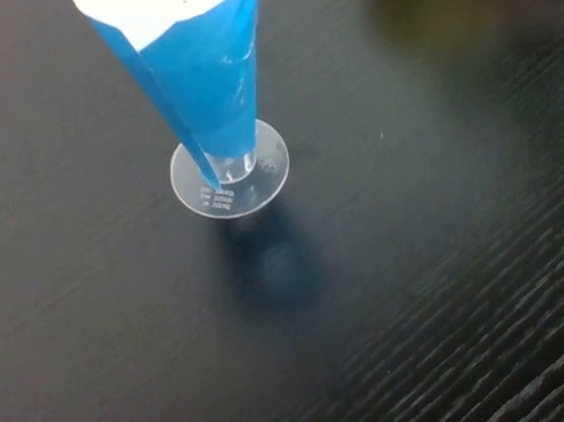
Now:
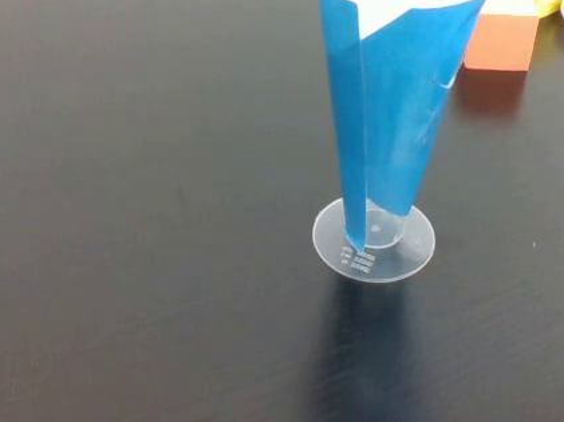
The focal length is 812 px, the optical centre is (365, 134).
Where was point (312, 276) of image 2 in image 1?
[179, 224]
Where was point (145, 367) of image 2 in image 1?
[41, 363]
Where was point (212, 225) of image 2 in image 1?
[70, 194]
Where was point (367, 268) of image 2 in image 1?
[228, 205]
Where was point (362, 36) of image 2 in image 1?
[138, 49]
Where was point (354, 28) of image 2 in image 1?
[127, 44]
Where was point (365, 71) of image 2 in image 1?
[154, 74]
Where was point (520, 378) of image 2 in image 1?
[381, 282]
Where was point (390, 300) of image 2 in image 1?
[255, 233]
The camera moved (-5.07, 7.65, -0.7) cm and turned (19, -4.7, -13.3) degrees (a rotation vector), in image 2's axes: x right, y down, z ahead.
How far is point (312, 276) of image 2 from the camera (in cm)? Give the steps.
Same point in image 1: (179, 224)
Lens distortion: small
With the camera's turn undone = (179, 224) rotated by (-19, 4.7, 13.3) degrees = (185, 468)
Shift in y = 468 − 276 = 192 px
Pixels from centre = 468 − 134 = 334 px
Depth = (focal length × move down − pixels from centre × move ahead) / shift = (812 × 7.65 − 334 × (-0.7)) / 192 = (6211.8 − (-233.8)) / 192 = 6445.6 / 192 = 33.6 cm
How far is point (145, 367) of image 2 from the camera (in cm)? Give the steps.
Same point in image 1: (41, 363)
Lens distortion: small
With the camera's turn undone = (41, 363) rotated by (-19, 4.7, 13.3) degrees = (-7, 590)
Shift in y = 590 − 367 = 223 px
Pixels from centre = 590 − 134 = 456 px
Depth = (focal length × move down − pixels from centre × move ahead) / shift = (812 × 7.65 − 456 × (-0.7)) / 223 = (6211.8 − (-319.2)) / 223 = 6531 / 223 = 29.3 cm
